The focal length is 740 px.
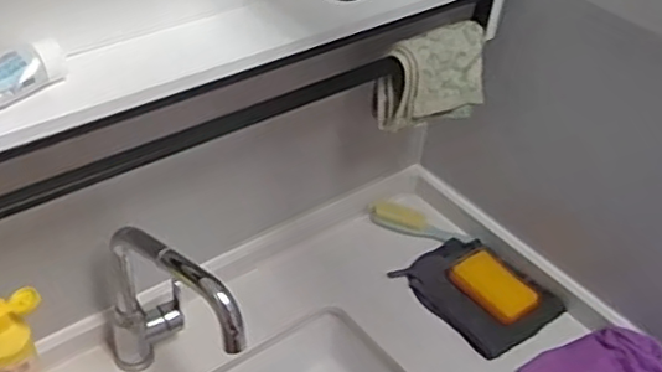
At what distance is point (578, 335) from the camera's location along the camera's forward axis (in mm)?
995

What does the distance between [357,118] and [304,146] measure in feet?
0.321

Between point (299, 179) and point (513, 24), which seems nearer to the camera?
point (513, 24)

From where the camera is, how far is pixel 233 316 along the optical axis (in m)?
0.688

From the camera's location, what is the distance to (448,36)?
879 millimetres

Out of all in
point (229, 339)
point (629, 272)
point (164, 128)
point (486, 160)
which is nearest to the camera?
point (229, 339)

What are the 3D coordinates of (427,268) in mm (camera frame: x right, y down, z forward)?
(132, 115, 1033)

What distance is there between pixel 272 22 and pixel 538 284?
511mm

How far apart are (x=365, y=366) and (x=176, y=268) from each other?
1.213 feet

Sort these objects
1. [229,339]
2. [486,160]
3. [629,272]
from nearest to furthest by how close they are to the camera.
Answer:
[229,339], [629,272], [486,160]

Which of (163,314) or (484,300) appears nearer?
(163,314)

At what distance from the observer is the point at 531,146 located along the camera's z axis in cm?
93.3

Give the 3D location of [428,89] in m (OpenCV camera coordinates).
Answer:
(0.111, -0.110, 0.874)

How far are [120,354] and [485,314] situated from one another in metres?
0.469

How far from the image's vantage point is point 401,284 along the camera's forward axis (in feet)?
3.337

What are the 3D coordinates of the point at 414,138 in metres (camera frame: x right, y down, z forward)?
(0.125, -0.071, 1.135)

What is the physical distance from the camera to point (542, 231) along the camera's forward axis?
3.272 ft

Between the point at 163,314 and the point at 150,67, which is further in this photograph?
the point at 163,314

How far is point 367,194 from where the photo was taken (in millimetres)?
1119

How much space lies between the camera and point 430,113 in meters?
0.898

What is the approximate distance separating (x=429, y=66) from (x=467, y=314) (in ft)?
1.089

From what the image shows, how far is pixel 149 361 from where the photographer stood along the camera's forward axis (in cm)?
89.0

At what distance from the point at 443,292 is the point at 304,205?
24.1cm
